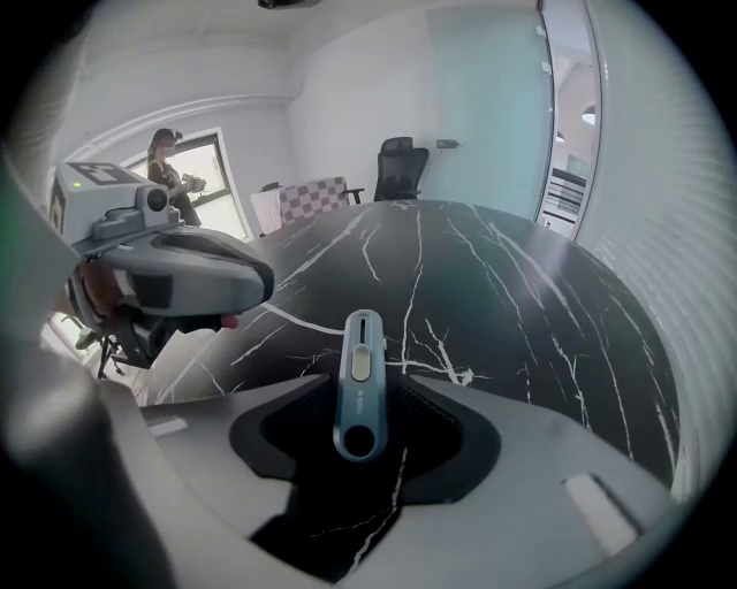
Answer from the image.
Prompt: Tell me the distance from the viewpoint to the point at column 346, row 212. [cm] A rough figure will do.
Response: The depth is 48 centimeters.

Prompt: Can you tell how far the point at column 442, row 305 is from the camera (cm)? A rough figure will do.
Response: I'd say 16 centimeters.

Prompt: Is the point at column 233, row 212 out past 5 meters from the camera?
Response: No

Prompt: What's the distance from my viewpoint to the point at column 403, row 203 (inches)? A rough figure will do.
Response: Approximately 20 inches.

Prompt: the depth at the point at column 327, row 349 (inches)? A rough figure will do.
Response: It's roughly 5 inches from the lens.

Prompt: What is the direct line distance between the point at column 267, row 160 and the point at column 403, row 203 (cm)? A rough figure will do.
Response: About 289 centimeters, straight-line.

